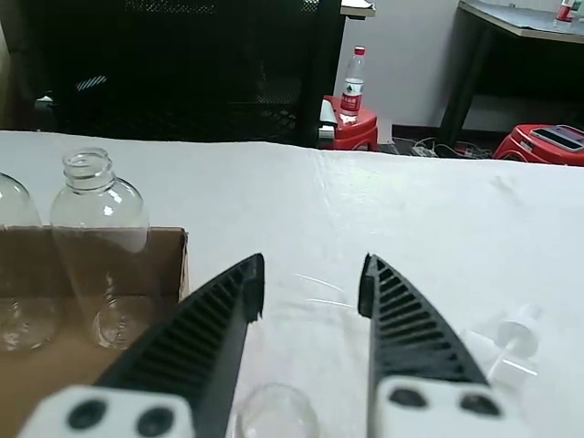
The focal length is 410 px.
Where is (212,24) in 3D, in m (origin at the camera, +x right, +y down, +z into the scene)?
(-0.119, -0.264, 0.559)

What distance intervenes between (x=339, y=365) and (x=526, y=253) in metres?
0.221

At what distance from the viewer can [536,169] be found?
511mm

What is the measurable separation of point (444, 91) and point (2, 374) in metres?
1.902

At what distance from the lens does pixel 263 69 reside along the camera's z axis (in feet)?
1.981

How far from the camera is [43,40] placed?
0.556m

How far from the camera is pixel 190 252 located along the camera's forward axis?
31.0cm

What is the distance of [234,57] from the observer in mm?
588

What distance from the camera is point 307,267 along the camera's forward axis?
310 millimetres

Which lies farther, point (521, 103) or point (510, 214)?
point (521, 103)

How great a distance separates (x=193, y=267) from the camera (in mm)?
296

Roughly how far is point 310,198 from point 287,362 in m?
0.187

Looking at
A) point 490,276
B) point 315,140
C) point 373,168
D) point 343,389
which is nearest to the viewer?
point 343,389

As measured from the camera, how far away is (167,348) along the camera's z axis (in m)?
0.091

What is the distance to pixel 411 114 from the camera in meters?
1.866

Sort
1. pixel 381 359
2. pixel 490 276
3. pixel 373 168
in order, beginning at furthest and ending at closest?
pixel 373 168, pixel 490 276, pixel 381 359

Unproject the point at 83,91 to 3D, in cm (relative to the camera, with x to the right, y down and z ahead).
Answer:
(-31.7, -18.7, 60.5)

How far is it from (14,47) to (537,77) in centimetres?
184.7

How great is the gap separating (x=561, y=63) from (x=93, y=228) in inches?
79.43

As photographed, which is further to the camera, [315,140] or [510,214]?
[315,140]

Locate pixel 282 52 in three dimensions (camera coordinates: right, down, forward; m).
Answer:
(-0.025, -0.238, 0.589)

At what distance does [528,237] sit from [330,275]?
208 mm

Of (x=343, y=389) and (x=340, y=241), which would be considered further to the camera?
(x=340, y=241)
